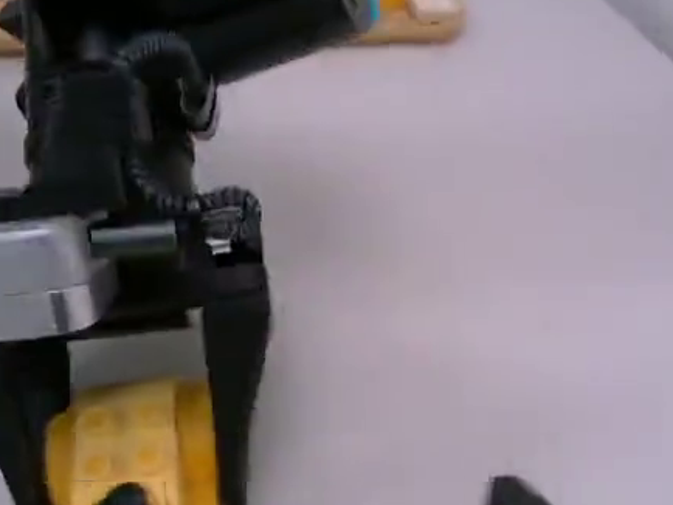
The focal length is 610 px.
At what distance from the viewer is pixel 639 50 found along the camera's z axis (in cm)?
48.9

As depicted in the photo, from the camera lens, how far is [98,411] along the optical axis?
0.612 feet

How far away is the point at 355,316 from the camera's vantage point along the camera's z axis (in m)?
0.28

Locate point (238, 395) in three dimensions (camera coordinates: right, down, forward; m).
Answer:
(-0.030, 0.044, 0.185)

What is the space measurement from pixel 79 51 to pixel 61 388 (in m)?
0.11

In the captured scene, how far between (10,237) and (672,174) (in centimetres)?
37.9

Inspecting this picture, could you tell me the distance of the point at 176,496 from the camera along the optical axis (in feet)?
0.56

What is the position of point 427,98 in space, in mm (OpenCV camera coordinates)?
(60, -103, 416)

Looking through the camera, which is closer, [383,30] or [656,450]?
[656,450]

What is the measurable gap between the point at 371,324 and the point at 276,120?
6.49 inches

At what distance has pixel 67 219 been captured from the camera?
0.12 meters

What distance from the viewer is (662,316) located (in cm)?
29.9

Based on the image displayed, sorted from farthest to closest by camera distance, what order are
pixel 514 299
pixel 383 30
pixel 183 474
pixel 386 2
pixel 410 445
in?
pixel 386 2 > pixel 383 30 > pixel 514 299 > pixel 410 445 > pixel 183 474

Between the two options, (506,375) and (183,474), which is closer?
(183,474)

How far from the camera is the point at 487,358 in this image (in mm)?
273

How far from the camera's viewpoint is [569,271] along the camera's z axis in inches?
12.40

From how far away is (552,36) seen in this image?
1.613 ft

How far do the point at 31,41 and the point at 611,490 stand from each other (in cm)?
26.4

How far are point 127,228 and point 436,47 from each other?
38.3 centimetres

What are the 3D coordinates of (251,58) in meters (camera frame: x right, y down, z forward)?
(-0.028, -0.063, 0.202)

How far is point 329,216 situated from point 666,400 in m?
0.18

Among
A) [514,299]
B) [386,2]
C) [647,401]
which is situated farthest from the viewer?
[386,2]

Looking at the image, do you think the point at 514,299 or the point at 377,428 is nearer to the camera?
the point at 377,428
